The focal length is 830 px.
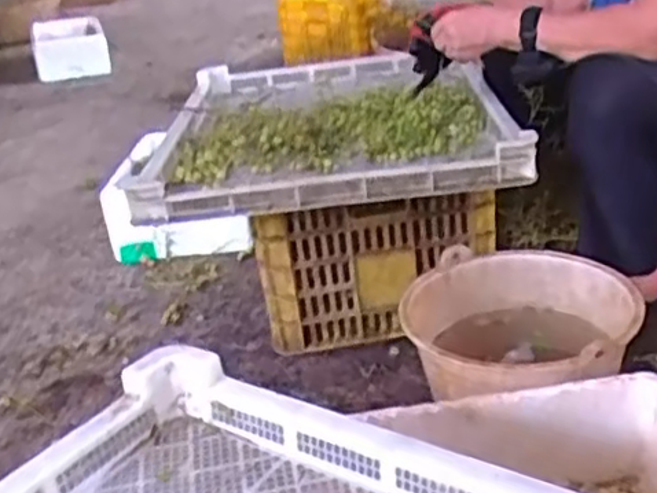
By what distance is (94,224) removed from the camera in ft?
6.206

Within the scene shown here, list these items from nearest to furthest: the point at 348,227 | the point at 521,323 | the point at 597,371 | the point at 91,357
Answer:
the point at 597,371
the point at 521,323
the point at 348,227
the point at 91,357

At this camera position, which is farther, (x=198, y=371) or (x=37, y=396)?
(x=37, y=396)

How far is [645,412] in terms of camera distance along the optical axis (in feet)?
3.034

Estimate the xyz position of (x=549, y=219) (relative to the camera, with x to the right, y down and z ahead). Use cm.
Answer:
(34.6, -4.3, 130.0)

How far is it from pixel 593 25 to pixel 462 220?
0.336 metres

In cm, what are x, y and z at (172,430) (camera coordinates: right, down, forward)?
(-13.4, 15.8, 72.1)

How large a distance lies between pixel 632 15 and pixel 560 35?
9.7cm

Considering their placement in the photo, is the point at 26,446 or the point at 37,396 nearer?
the point at 26,446

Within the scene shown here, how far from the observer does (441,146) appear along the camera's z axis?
1.232 m

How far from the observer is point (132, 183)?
44.54 inches

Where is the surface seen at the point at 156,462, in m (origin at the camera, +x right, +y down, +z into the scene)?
(-0.141, 0.176, 0.686)

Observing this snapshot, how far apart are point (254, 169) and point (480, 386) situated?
19.99 inches

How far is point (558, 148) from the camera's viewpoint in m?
1.369

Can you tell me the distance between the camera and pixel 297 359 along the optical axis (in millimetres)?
1309

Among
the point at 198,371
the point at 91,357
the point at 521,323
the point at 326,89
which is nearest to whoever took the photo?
the point at 198,371

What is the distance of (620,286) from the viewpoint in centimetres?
106.0

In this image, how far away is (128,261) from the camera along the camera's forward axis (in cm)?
171.2

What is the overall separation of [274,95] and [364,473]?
106.5cm

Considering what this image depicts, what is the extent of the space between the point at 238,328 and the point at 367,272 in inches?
10.28

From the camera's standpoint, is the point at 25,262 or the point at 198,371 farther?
the point at 25,262

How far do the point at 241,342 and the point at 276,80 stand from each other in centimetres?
56.4

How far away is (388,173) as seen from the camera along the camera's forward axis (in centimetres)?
108.1
